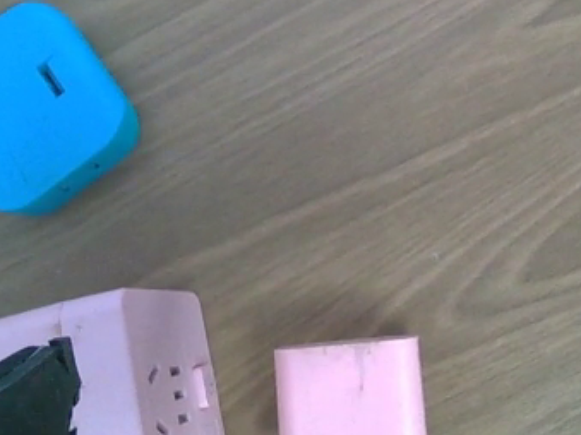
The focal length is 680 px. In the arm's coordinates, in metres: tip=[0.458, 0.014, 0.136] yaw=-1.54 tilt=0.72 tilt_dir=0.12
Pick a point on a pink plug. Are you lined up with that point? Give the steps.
Pink plug: pixel (352, 411)
Going straight down, the gripper lands at: (413, 357)
Error right in the picture ≈ -0.016 m
Error up in the picture ≈ -0.015 m
Picture right, in the arm's axes = (cos(yaw), sin(yaw)) = (cos(-1.54), sin(-1.54)) = (0.031, -1.000)
Picture up, in the arm's axes = (-sin(yaw), cos(yaw)) = (1.000, 0.031)
Move = error right * picture right + error up * picture up = -0.016 * (0.031, -1.000) + (-0.015) * (1.000, 0.031) = (-0.015, 0.016) m
New position = tip + move = (0.458, 0.014) + (-0.015, 0.016) = (0.443, 0.030) m
Length of the move = sqrt((-0.015)^2 + 0.016^2) = 0.022 m
Lined up (within 0.02 m)? 0.022 >= 0.02, so no
